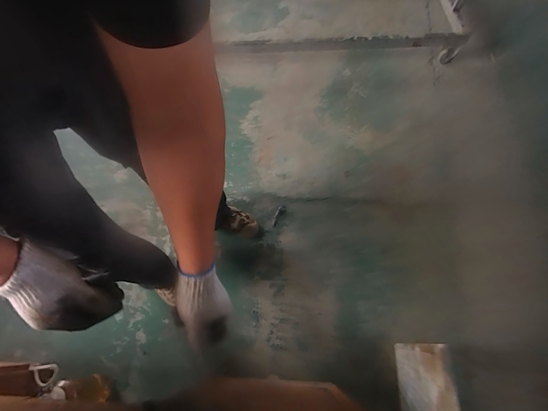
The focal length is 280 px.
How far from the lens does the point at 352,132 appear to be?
1.312 metres

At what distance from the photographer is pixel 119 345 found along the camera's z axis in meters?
0.948

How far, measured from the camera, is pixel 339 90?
1.432 m

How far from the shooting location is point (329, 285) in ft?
3.314

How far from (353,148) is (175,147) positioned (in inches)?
42.97

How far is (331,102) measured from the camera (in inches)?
55.63

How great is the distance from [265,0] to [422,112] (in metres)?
1.234

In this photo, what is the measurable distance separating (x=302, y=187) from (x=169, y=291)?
660mm

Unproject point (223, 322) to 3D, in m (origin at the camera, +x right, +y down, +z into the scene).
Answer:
(-0.081, 0.188, 0.440)

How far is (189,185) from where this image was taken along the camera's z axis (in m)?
0.325

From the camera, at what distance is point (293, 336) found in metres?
0.940

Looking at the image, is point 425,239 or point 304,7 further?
point 304,7

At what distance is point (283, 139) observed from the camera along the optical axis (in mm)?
1334

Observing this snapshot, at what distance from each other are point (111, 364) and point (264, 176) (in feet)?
2.938

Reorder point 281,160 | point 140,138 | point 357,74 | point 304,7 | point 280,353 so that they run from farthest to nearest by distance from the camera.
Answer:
1. point 304,7
2. point 357,74
3. point 281,160
4. point 280,353
5. point 140,138

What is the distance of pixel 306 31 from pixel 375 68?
0.472m

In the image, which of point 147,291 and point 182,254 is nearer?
point 182,254

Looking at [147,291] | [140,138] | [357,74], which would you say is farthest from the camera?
[357,74]

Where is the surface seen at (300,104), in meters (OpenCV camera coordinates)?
(0.133, -0.505, 1.412)

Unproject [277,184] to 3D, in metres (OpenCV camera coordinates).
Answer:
(0.018, -0.092, 1.218)

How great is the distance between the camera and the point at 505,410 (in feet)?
2.706

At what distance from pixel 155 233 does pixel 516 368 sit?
1.408 m

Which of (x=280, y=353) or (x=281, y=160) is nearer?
(x=280, y=353)
